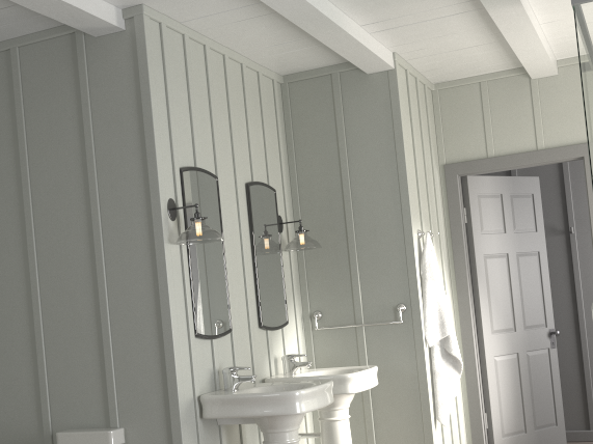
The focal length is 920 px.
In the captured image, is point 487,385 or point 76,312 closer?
point 76,312

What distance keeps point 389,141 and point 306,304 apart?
1.15 meters

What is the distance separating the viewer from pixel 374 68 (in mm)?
5719

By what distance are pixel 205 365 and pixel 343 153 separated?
75.0 inches

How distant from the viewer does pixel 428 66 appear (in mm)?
6222

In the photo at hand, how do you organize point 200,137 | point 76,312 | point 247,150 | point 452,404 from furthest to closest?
point 452,404
point 247,150
point 200,137
point 76,312

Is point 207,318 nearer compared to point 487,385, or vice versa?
point 207,318

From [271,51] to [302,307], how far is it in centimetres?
162

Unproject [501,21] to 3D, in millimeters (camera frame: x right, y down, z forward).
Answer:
(1070, -1051, 5023)

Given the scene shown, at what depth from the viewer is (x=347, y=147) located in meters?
5.86

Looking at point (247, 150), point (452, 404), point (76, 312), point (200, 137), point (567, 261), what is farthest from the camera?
point (567, 261)

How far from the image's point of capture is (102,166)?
4.44 meters

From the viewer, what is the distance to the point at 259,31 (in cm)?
503

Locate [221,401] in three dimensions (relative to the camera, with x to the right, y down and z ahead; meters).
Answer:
(-0.36, 0.86, 4.31)

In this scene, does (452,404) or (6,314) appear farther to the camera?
(452,404)

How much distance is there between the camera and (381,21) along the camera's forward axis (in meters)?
5.11

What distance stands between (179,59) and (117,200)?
2.70ft

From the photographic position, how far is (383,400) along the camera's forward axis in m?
5.68

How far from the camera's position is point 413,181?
590 centimetres

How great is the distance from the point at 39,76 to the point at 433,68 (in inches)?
110

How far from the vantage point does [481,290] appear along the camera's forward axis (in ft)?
21.6

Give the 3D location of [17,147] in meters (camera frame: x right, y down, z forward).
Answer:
(-1.42, -0.38, 4.63)

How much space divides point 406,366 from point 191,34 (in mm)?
2369
